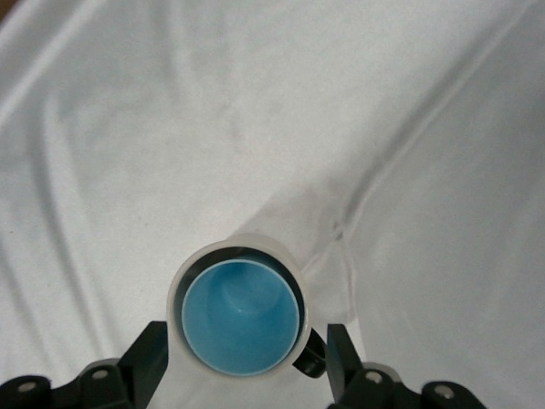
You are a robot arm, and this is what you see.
The distance between the lens and pixel (212, 367) is twenty-three centimetres.
The camera is separated from pixel (41, 131) by thirty-two centimetres.
The distance from the camera to pixel (277, 388) comes out to thirty-one centimetres.
